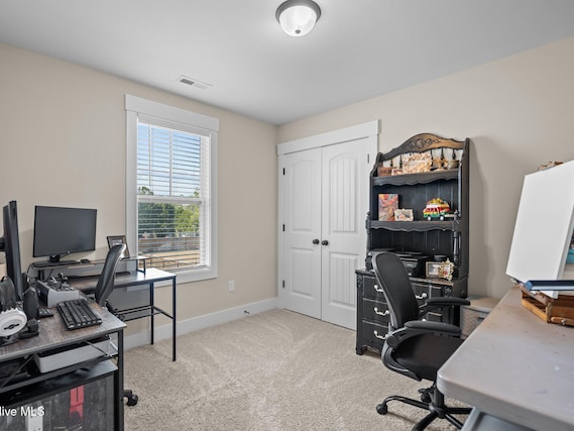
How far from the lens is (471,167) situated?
2820 millimetres

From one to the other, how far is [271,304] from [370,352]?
1.67 metres

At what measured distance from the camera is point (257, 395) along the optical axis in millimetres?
2224

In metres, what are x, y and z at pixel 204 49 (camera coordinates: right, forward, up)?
(-0.65, 2.42, 1.29)

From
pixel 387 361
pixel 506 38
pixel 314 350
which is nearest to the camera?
pixel 387 361

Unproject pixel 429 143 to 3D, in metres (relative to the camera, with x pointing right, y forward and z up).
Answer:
(1.34, 3.01, 0.68)

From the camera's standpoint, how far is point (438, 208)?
2.81 m

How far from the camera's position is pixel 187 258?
11.4 ft

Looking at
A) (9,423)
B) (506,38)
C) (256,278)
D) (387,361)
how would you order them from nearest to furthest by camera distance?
(9,423) → (387,361) → (506,38) → (256,278)

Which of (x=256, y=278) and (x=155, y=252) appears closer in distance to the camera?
(x=155, y=252)

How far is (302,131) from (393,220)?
176 centimetres

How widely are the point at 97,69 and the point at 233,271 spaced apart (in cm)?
252

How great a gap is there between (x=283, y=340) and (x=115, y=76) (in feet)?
9.98

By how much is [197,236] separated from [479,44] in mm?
3152

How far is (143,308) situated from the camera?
9.69 ft

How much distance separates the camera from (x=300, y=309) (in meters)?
4.13

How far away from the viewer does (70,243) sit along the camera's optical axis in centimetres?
244

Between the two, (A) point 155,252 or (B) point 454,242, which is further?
(A) point 155,252

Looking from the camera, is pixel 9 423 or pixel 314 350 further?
pixel 314 350

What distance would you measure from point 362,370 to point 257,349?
977mm

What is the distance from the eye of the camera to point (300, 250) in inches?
164

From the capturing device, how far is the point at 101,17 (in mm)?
2010

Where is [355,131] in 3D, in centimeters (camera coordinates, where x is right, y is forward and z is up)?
(77, 357, 95)
